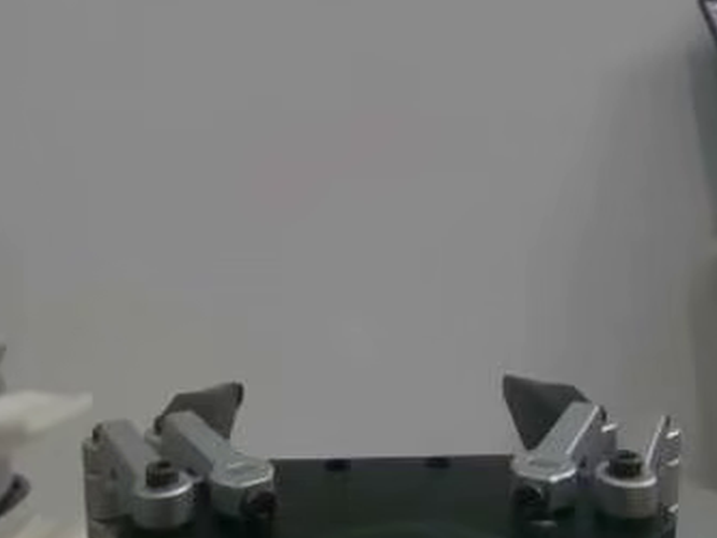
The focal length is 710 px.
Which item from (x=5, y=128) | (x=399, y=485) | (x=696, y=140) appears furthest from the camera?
(x=696, y=140)

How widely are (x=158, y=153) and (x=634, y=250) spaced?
0.457 meters

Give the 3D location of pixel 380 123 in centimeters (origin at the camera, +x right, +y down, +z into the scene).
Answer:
(2.0, -13.6, 66.2)

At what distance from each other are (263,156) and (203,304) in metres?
0.145

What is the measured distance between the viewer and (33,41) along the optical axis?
0.629m

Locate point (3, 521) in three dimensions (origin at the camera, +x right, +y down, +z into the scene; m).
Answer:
(-0.153, 0.108, 0.306)

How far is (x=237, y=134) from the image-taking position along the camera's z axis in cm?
64.6

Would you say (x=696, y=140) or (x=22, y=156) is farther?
(x=696, y=140)

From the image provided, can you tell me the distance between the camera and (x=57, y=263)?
629 mm

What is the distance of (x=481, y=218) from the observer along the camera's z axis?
66.8 cm

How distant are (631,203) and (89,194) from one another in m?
0.510

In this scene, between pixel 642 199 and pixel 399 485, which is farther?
pixel 642 199

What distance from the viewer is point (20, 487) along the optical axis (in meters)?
0.340

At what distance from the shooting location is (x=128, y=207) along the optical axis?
63.5 centimetres

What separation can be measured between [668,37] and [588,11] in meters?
0.087

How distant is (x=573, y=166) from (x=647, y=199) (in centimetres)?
8.0

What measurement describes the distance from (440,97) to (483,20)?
0.298 feet

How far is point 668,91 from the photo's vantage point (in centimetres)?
70.2

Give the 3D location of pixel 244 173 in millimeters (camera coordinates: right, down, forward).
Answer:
(-104, -88, 646)

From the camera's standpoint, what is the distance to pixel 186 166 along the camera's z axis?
0.641m

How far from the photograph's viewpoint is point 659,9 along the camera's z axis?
70.8 centimetres

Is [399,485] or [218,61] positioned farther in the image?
[218,61]

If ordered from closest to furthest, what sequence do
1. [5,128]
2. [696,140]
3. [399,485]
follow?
[399,485] → [5,128] → [696,140]
